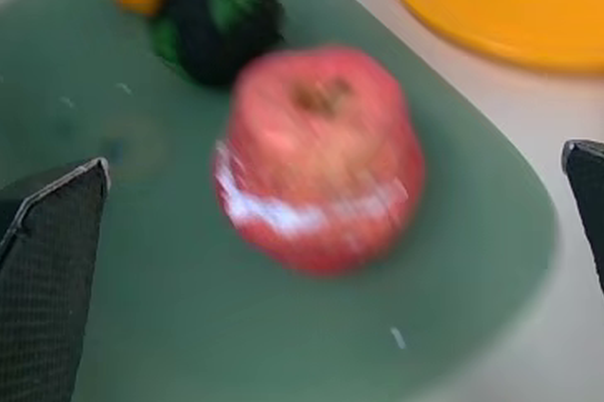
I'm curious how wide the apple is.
7 cm

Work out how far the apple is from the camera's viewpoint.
21 cm

